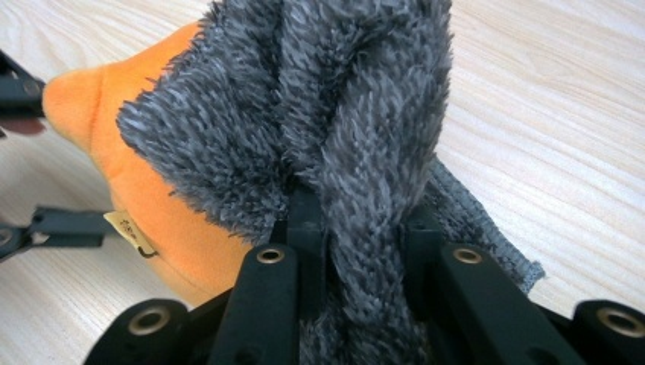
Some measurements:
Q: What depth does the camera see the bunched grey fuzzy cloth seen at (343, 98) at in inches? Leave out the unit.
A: 3.0
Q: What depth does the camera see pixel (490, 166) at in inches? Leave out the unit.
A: 7.9
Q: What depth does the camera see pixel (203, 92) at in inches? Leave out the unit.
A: 3.2
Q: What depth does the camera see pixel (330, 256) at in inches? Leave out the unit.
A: 3.1
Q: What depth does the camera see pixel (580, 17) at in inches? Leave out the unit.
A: 9.3
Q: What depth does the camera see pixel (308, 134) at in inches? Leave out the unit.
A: 3.2
